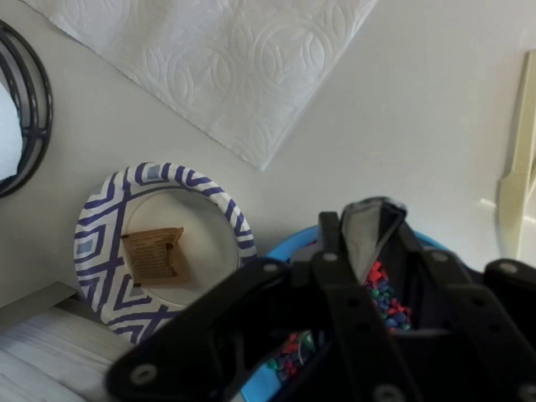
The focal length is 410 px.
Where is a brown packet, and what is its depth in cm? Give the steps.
Location: (156, 255)
Edge pixels: (151, 229), (160, 286)
Apparent size = √((160 − 151)² + (286 − 229)²) = 58 px
Actual size ≈ 5.0 cm
Depth = focal length × actual size / apparent size = 410 × 5.0 / 58 = 35.3 cm
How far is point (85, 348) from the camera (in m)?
0.319
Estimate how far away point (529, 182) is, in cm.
28.6
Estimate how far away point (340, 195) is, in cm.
31.5
